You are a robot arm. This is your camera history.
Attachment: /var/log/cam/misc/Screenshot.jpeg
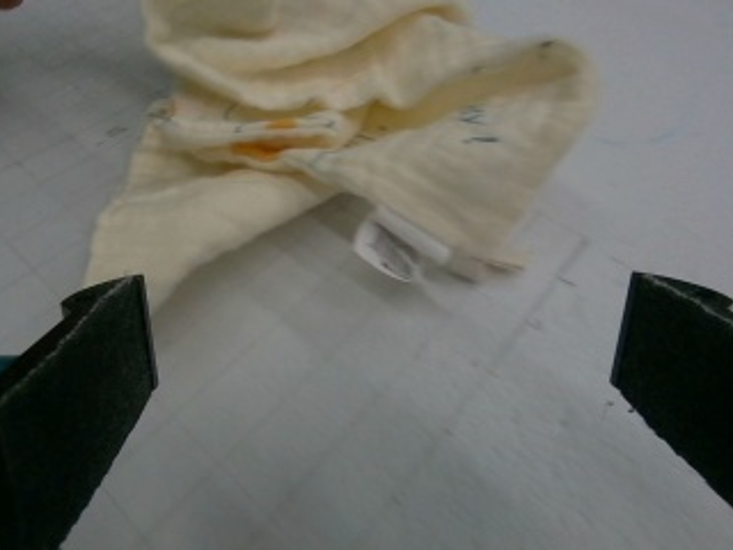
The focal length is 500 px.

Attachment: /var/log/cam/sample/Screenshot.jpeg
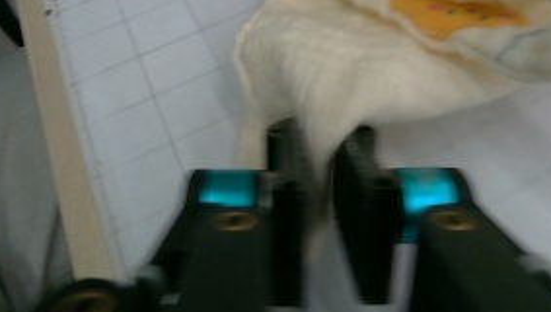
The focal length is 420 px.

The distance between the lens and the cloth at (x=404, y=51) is 11.9cm.
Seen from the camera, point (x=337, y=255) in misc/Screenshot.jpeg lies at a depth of 17.4cm.
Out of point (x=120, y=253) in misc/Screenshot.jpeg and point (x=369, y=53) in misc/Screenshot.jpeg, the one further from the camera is point (x=369, y=53) in misc/Screenshot.jpeg.
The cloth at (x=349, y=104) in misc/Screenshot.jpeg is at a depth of 18.5cm.
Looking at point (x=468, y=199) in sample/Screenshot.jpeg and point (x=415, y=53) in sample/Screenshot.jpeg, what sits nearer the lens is point (x=468, y=199) in sample/Screenshot.jpeg.
